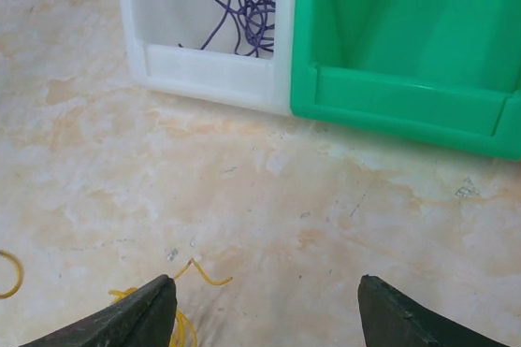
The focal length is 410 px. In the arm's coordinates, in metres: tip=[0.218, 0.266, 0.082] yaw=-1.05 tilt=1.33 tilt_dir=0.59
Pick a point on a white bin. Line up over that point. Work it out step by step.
White bin: at (214, 75)
Where the gripper would land: (309, 324)
Gap right in the image ≈ -0.044 m
Gap up in the image ≈ 0.143 m
Image right, in the arm's axes = (cos(yaw), sin(yaw)) = (cos(-1.05), sin(-1.05)) = (0.498, -0.867)
Image up, in the arm's axes = (-sin(yaw), cos(yaw)) = (0.867, 0.498)
Move = gap right · image right + gap up · image up = -0.044 · (0.498, -0.867) + 0.143 · (0.867, 0.498) = (0.102, 0.109) m
New position = tip + move = (0.218, 0.266) + (0.102, 0.109) = (0.320, 0.375) m
Distance to move = √(0.102² + 0.109²) = 0.149 m
Lined up before moving (within 0.02 m)? 0.149 ≥ 0.02, so no
